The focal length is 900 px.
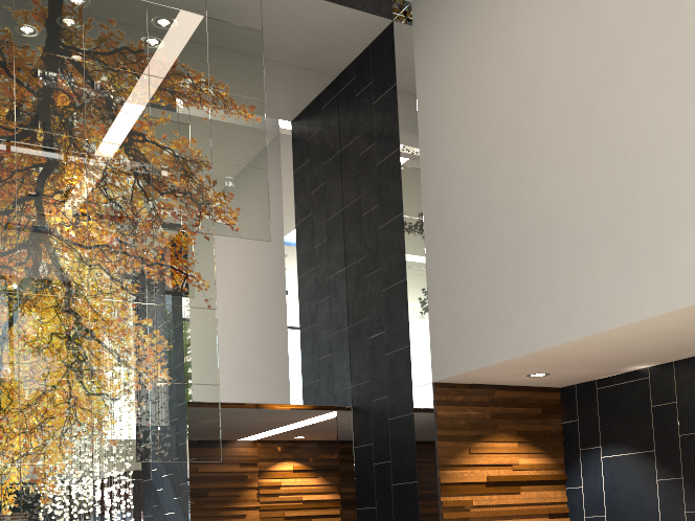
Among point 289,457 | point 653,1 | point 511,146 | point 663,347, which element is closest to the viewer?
point 653,1

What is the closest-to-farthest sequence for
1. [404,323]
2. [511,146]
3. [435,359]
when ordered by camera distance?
1. [511,146]
2. [435,359]
3. [404,323]

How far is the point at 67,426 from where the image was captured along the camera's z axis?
20.0 ft

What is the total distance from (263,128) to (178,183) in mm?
880

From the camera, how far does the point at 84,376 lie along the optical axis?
626 centimetres

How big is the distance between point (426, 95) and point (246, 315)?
2349 mm

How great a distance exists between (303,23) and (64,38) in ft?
6.92

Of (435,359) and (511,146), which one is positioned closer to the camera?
(511,146)

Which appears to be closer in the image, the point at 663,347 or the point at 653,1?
the point at 653,1

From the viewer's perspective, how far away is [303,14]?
807 cm

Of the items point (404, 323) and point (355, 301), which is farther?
point (355, 301)

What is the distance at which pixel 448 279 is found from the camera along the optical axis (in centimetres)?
698

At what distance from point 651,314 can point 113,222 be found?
3.76 metres

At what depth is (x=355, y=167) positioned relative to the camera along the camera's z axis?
856cm

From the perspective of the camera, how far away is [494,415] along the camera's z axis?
717cm

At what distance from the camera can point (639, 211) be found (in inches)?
208

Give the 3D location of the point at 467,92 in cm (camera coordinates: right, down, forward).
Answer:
(90, -122, 704)

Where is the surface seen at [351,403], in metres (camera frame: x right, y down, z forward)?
(0.03, 1.29, 8.17)

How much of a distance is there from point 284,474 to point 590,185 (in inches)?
250

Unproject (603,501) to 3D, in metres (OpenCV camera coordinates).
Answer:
(2.05, 1.91, 6.93)

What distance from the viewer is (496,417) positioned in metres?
7.18

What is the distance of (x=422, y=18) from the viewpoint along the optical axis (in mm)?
7744

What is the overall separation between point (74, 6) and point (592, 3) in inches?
142
